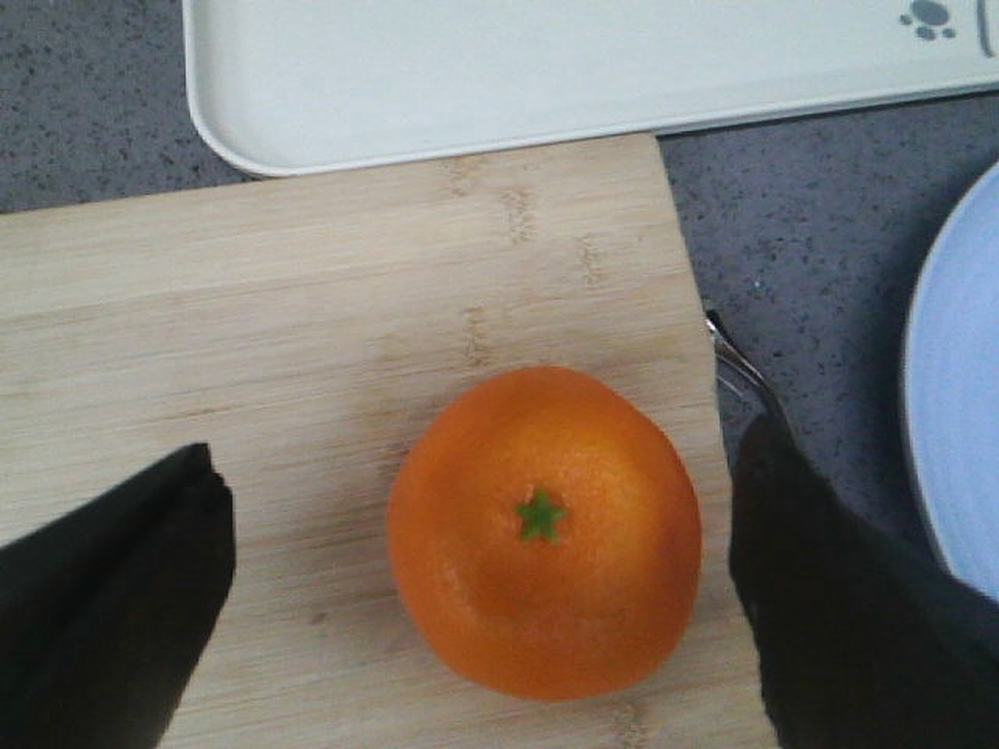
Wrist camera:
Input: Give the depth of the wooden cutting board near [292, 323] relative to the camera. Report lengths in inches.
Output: Approx. 9.0in
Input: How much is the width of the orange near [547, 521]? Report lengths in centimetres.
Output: Approx. 7.0cm
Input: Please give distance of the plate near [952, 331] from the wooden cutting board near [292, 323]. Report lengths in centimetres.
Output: Approx. 20.0cm
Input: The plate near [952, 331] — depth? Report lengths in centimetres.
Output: Approx. 23.6cm
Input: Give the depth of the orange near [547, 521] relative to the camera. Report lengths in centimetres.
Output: Approx. 15.9cm
